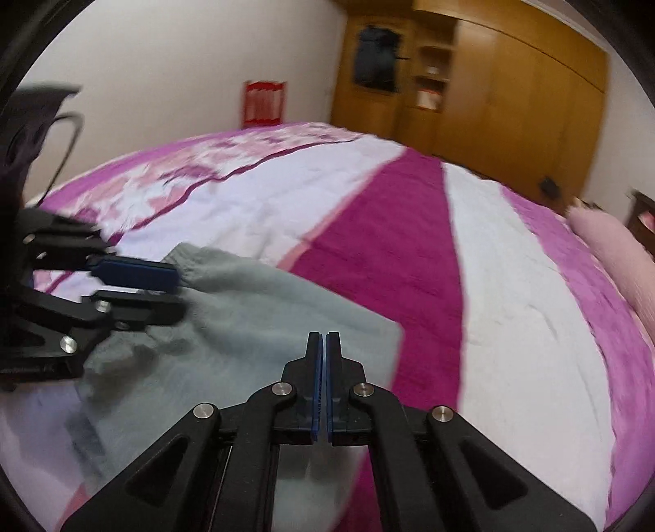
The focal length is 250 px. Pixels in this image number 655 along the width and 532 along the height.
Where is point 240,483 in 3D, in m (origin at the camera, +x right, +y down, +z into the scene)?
(-0.019, 0.045, 0.038)

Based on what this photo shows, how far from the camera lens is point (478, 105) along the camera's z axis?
158.0 cm

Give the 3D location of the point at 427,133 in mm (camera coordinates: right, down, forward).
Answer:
(977, -1397, 2070)

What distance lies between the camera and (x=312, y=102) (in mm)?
2439

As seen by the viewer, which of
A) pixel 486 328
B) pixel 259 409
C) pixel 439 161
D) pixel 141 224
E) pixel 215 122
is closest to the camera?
pixel 259 409

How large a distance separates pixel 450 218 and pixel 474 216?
9.7 centimetres

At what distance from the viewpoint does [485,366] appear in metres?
0.180

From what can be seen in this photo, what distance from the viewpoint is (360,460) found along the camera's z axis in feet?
0.368

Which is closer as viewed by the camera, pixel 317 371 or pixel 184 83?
pixel 317 371

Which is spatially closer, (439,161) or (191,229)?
(191,229)

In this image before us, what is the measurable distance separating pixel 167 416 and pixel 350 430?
0.373 feet

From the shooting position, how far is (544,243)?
18.17 inches

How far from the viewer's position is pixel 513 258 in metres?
0.350

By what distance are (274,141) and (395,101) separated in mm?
2469

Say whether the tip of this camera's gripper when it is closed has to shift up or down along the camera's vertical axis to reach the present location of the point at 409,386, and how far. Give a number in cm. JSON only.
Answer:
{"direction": "down", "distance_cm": 4.4}

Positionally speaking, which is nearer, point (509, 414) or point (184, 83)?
point (509, 414)

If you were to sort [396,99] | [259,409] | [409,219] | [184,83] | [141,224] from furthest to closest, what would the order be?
[396,99]
[184,83]
[409,219]
[141,224]
[259,409]

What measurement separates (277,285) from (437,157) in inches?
97.63

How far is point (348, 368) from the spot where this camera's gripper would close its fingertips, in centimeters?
3.9

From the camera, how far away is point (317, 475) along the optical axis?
10.1 centimetres

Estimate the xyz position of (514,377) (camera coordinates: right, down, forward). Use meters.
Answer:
(0.171, 0.094, 0.171)

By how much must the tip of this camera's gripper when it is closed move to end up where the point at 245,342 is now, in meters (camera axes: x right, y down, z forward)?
(-0.051, 0.004, 0.014)

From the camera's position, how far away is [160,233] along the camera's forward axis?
252mm

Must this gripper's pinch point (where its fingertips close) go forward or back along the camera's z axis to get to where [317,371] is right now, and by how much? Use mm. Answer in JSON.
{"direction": "back", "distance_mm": 40}

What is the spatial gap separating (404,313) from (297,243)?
0.136 meters

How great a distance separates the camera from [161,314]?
0.129 metres

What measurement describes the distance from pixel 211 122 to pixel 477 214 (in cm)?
188.5
